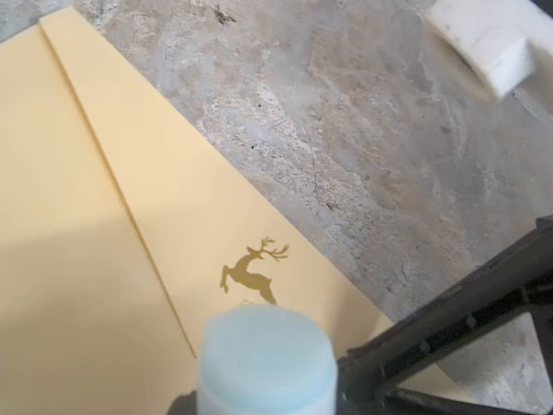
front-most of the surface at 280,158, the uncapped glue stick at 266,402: The uncapped glue stick at 266,402.
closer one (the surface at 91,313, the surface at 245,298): The surface at 91,313.
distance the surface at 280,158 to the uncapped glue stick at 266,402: 12.3 cm.
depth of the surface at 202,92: 18.0 cm.
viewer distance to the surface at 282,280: 16.7 cm.
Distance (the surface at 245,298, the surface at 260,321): 7.8 cm.
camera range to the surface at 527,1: 12.3 cm.
